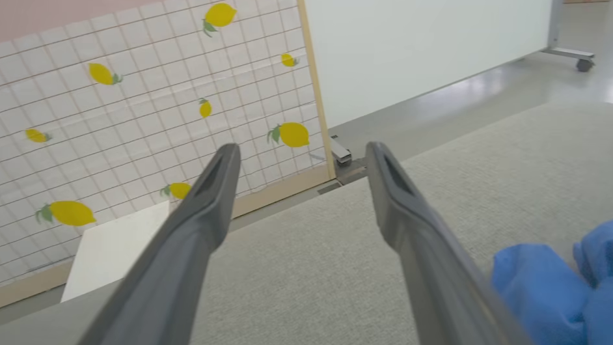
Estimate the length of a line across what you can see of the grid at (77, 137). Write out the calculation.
Actual size ≈ 47.0 cm
Edge pixels: (46, 31), (103, 221)
Size in pixels = √((103 − 46)² + (221 − 31)²) = 198 px
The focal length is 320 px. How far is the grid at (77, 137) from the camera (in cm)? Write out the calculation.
Distance = focal length × actual size ÷ size in pixels = 320 × 47.0 ÷ 198 = 76.0 cm
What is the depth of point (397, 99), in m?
1.19
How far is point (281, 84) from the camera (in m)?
0.83
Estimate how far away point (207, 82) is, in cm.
76.8
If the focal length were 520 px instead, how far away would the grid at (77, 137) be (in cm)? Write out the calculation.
Distance = focal length × actual size ÷ size in pixels = 520 × 47.0 ÷ 198 = 123.4 cm
